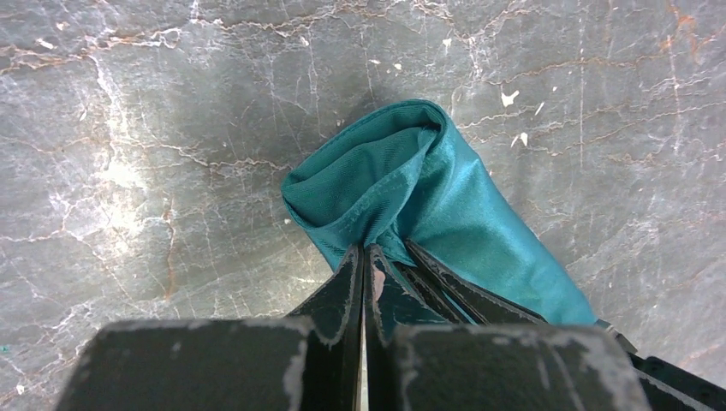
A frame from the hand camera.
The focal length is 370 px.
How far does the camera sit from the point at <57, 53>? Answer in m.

Depth: 0.112 m.

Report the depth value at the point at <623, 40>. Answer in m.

The point at <623, 40> sits about 0.204 m away.

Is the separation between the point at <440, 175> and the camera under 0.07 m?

no

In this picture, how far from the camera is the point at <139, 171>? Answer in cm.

Depth: 13.1 cm.

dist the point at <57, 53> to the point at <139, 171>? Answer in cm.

They're about 4.1 cm apart.

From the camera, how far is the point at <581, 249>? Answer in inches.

9.8 in, roughly.

